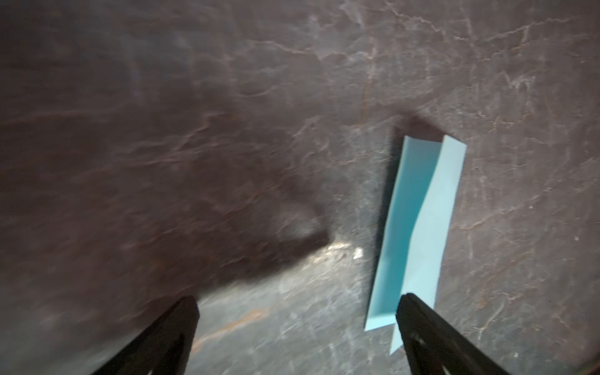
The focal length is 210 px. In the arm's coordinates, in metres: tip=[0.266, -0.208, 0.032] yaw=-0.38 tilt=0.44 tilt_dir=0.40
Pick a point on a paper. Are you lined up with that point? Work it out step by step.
Paper: at (419, 221)
Spot straight below the gripper: (285, 277)
Gap right in the picture ≈ 0.092 m
Gap up in the picture ≈ 0.021 m
Picture right, in the arm's axes = (cos(yaw), sin(yaw)) = (cos(-0.38), sin(-0.38)) = (0.929, -0.371)
Picture up, in the arm's axes = (-sin(yaw), cos(yaw)) = (0.371, 0.929)
Move = gap right · picture right + gap up · picture up = 0.092 · (0.929, -0.371) + 0.021 · (0.371, 0.929) = (0.093, -0.015) m
Target = tip + move = (0.266, -0.208) + (0.093, -0.015) = (0.359, -0.223) m
Length of the move = √(0.093² + (-0.015)²) = 0.094 m
Lined up (within 0.02 m)? 0.094 ≥ 0.02, so no
